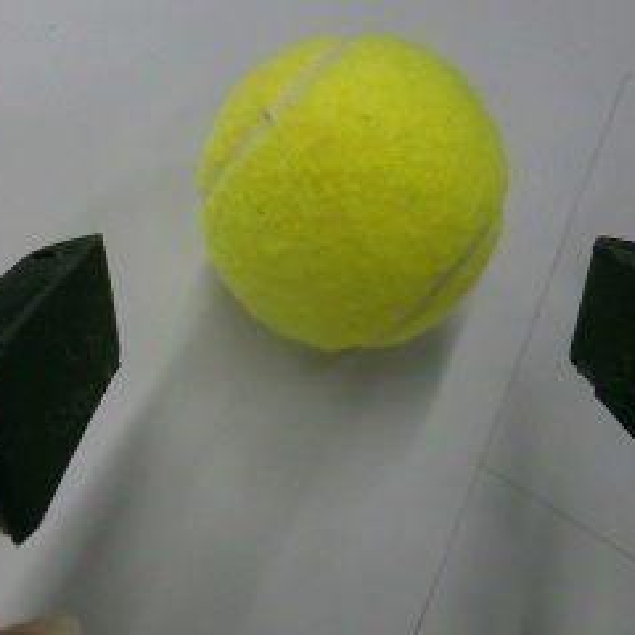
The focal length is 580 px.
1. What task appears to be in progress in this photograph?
Grasping a tennis ball
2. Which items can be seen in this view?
Tennis ball, two dark gripper jaws, pale surface
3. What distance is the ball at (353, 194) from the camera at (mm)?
98
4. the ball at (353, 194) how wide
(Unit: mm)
60
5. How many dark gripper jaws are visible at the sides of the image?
Two dark gripper jaws are visible.
